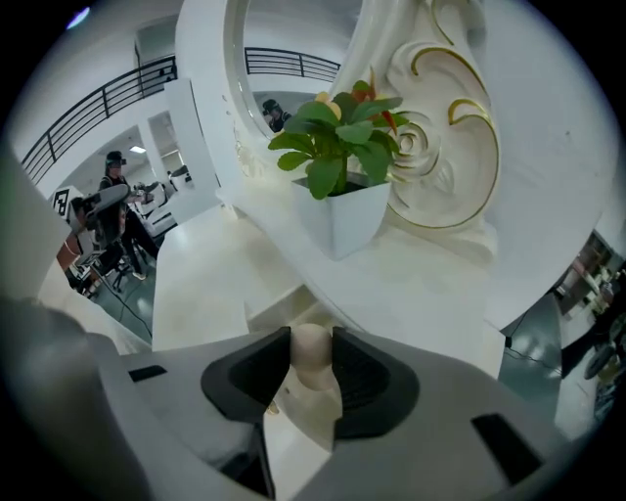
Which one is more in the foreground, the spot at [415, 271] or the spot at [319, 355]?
The spot at [319, 355].

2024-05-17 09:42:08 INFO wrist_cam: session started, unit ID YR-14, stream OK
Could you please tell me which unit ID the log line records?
YR-14

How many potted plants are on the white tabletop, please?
One

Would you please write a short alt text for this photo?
A gripper closes on a small, pale rounded object at an ornate white dressing table.

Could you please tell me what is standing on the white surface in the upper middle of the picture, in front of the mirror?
A potted plant

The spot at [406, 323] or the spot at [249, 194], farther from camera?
The spot at [249, 194].

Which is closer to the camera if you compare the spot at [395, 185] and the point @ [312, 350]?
The point @ [312, 350].

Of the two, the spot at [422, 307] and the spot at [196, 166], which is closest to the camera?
The spot at [422, 307].

